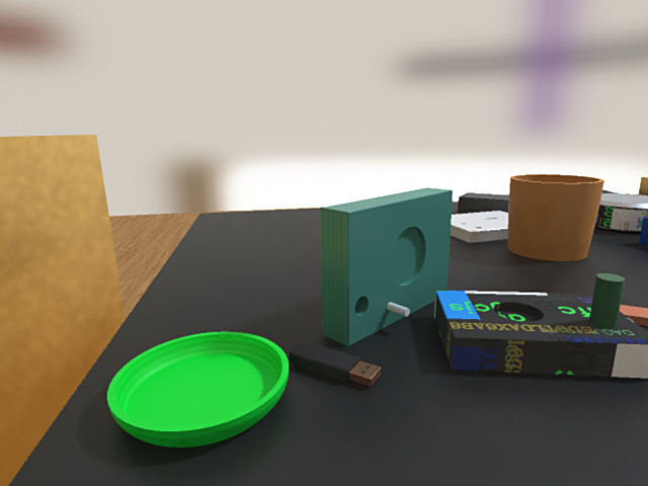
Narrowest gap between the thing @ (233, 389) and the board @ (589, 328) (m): 0.084
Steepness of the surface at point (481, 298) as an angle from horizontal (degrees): 0
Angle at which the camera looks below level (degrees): 15
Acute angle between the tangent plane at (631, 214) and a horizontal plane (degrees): 90
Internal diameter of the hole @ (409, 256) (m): 0.039
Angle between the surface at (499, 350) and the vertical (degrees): 0
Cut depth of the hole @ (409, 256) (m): 0.004
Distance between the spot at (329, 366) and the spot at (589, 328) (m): 0.137
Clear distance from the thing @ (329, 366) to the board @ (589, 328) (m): 0.038
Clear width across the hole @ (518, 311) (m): 0.026
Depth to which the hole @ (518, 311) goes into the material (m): 0.006
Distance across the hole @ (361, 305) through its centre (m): 0.012
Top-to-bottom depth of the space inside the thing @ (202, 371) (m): 0.010
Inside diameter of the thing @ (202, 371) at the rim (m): 0.074
